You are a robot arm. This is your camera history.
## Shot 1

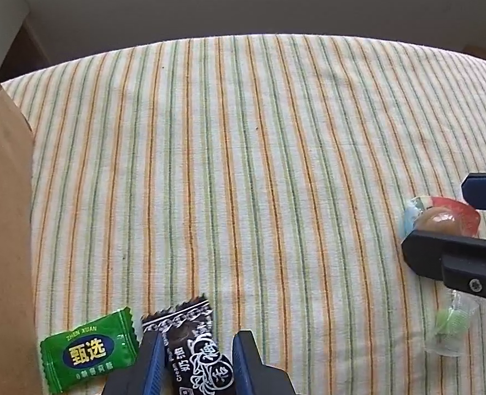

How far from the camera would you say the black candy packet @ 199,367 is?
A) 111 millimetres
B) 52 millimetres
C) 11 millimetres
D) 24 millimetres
A
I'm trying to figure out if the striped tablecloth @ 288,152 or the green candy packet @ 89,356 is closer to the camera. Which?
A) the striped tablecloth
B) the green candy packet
B
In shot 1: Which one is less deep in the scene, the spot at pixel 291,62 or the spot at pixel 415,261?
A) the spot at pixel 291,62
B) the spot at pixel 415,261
B
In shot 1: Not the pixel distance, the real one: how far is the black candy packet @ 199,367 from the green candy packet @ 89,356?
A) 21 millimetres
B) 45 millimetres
B
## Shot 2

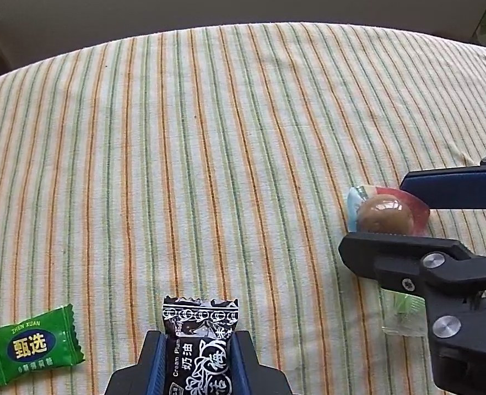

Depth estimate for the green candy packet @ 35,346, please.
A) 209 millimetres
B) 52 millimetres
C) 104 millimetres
C
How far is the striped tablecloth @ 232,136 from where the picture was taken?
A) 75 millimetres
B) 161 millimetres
B
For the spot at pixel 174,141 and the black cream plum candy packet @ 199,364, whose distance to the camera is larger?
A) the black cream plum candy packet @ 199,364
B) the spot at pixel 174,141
B
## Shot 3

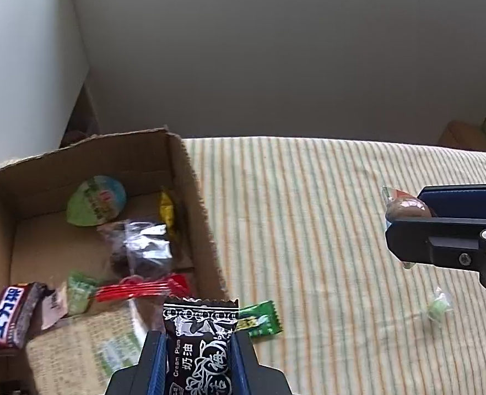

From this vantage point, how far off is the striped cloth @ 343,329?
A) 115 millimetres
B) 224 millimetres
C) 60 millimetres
B
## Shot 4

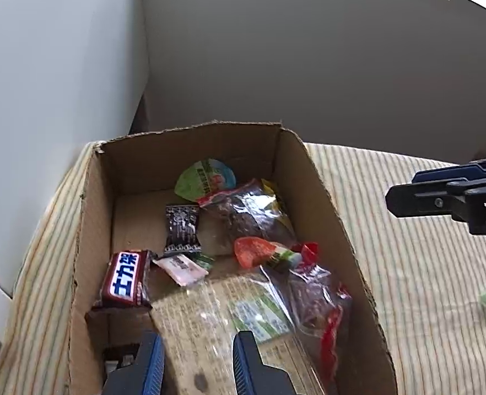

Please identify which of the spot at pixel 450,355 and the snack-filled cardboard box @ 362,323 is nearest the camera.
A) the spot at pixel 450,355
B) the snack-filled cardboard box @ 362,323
B
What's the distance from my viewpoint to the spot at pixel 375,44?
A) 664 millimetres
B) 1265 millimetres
A
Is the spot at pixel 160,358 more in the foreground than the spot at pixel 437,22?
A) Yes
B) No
A
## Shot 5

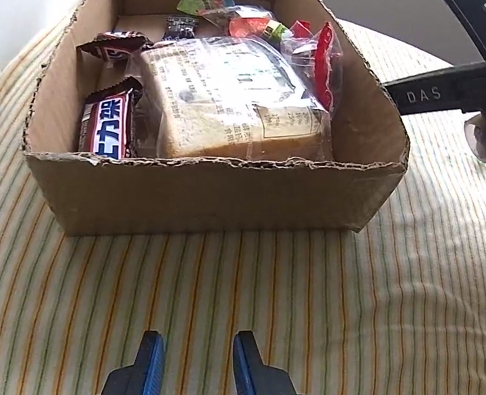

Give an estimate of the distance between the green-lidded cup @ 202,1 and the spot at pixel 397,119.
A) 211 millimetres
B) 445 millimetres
A
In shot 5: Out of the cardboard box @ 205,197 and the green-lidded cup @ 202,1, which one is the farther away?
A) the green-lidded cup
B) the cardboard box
A
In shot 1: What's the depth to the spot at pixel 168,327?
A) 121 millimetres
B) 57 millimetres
A
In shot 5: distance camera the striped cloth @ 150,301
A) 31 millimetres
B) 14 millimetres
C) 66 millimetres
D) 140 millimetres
D
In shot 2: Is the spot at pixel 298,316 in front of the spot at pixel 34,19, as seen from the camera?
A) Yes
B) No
A
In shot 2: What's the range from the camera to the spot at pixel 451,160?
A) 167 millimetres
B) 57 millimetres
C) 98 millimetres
A
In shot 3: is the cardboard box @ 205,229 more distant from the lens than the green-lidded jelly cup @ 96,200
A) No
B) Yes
A
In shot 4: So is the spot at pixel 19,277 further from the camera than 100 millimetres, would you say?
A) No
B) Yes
B
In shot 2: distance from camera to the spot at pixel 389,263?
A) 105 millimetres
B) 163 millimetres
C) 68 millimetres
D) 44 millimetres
A
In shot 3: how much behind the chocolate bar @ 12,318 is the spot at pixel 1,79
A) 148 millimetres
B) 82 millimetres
A
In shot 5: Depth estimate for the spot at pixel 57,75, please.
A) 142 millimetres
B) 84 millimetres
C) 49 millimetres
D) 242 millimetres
A
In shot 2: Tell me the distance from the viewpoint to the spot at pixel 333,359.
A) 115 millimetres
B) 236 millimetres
A
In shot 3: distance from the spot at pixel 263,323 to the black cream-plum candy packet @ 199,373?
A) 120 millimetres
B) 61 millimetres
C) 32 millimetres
A
